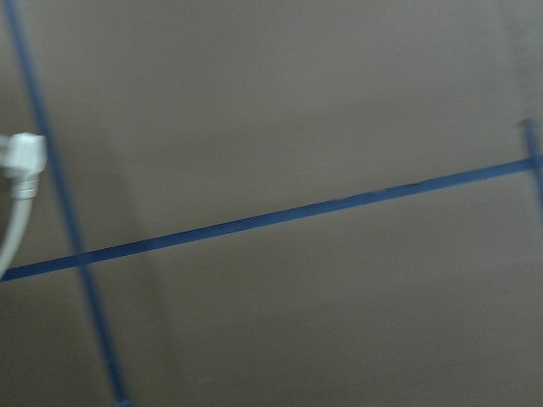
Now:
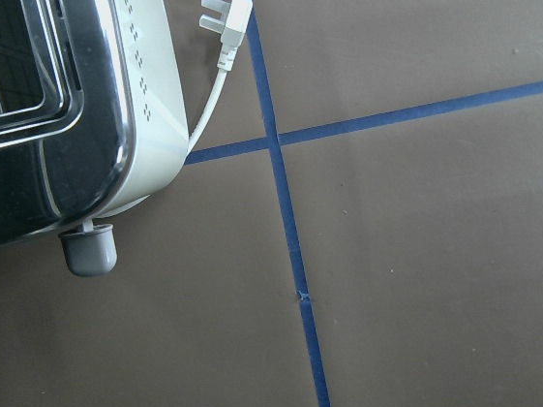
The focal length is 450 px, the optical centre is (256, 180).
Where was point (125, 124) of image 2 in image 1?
out of view
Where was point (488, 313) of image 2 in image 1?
out of view
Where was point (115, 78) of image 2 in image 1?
out of view
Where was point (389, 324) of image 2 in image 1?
out of view
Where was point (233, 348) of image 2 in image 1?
out of view
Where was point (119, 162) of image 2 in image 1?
out of view
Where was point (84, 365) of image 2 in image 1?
out of view
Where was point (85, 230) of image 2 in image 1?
out of view
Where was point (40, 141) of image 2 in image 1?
out of view
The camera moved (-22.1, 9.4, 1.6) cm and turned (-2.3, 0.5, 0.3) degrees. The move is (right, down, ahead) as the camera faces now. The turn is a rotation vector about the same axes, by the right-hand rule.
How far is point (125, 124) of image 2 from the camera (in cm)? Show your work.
In image 1: out of view, so can't triangulate
Estimated depth ≈ 19.4 cm
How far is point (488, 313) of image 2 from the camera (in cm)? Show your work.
In image 1: out of view, so can't triangulate
Estimated depth ≈ 37.8 cm
